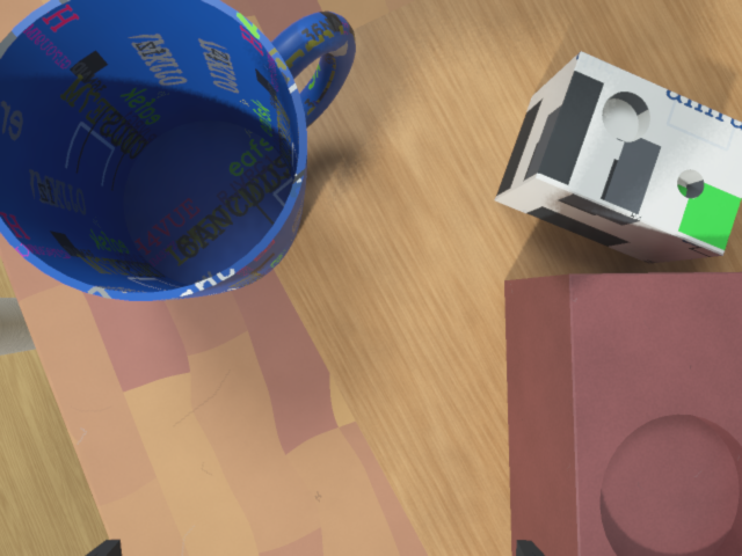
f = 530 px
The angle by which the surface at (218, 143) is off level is 0°.
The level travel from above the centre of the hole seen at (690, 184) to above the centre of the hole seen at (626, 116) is 31 millimetres.
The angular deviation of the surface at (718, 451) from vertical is 90°.
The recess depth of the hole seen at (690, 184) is 8 millimetres.
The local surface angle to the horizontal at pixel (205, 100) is 87°.
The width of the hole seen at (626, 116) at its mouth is 17 millimetres.
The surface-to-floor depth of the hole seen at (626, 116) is 6 millimetres.
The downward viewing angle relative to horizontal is 83°.
